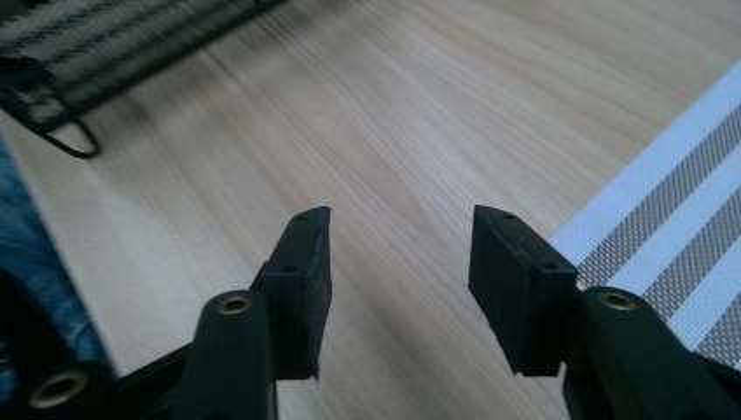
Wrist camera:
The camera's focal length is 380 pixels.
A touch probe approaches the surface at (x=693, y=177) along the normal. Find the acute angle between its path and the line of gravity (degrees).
0

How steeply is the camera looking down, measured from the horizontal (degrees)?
63

